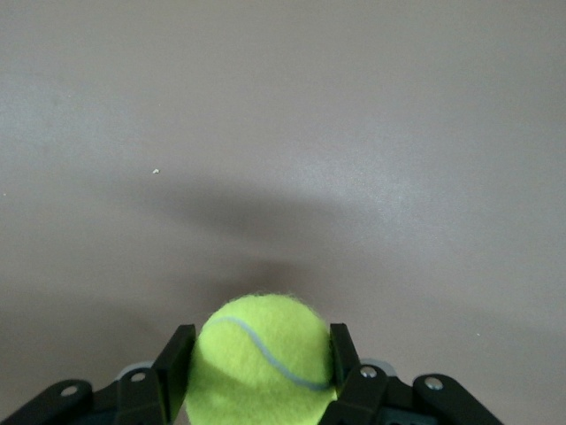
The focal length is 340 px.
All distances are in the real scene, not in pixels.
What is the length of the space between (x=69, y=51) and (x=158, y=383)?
336mm

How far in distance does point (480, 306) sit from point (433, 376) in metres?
0.228

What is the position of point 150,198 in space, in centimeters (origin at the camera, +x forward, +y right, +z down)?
(31.7, -12.5, -1.4)

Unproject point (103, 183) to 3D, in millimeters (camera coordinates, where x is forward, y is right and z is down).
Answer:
(320, -171, -28)

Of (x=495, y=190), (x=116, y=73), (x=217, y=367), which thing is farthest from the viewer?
(x=116, y=73)

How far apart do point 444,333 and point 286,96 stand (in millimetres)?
251

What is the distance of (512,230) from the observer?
0.291 m

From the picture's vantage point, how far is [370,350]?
304 mm

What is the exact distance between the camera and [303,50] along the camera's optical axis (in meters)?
0.301

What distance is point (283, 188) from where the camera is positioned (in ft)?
1.008

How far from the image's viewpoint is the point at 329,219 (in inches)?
11.99

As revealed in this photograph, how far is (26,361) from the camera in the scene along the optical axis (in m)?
0.332

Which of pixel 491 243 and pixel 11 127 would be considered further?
pixel 11 127

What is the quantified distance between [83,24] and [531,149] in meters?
0.417

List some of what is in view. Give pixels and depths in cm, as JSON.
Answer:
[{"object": "tennis ball", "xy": [262, 368], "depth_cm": 12.2}]

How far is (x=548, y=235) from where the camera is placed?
28.9 centimetres

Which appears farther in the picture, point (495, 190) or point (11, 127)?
point (11, 127)

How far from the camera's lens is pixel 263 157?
308mm
